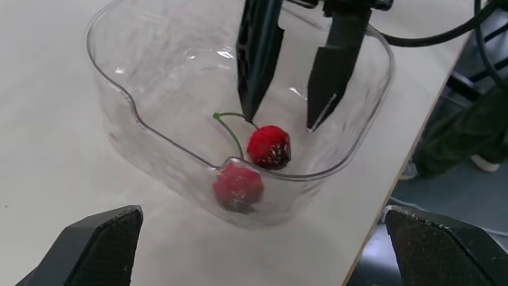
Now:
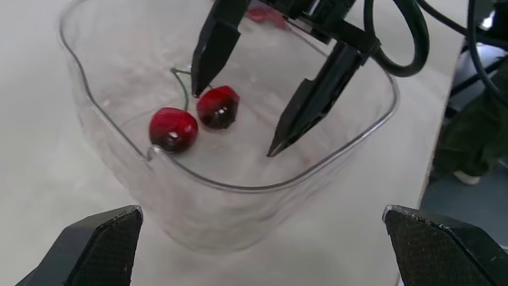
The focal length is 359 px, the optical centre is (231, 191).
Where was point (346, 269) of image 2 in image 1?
[319, 217]
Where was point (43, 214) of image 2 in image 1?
[60, 151]
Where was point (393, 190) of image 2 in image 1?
[375, 154]
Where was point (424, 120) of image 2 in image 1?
[418, 93]
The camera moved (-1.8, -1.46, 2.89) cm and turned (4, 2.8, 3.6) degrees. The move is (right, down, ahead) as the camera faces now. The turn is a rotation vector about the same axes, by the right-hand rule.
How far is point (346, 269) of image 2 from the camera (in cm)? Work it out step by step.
Match in image 1: (319, 217)
Lens distortion: small
Without the rotation = (319, 217) rotated by (-4, -2.8, -3.6) degrees = (303, 237)
Parallax in x = 303 - 346 = -43 px
Pixels from centre = 303 - 231 = 72 px
Depth = (focal length × move right - pixels from centre × move ahead) / parallax = (359 × (-1.8) - 72 × 2.89) / (-43) = (-646.2 - 208.08) / (-43) = -854.28 / (-43) = 19.9 cm
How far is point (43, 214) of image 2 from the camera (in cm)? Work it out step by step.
Match in image 1: (60, 151)
Lens distortion: small
Without the rotation = (60, 151) rotated by (-4, -2.8, -3.6) degrees = (37, 187)
Parallax in y = 187 - 214 = -27 px
Pixels from centre = 187 - 191 = -4 px
Depth = (focal length × move down - pixels from centre × move ahead) / parallax = (359 × (-1.46) - (-4) × 2.89) / (-27) = (-524.14 - (-11.56)) / (-27) = -512.58 / (-27) = 19.0 cm
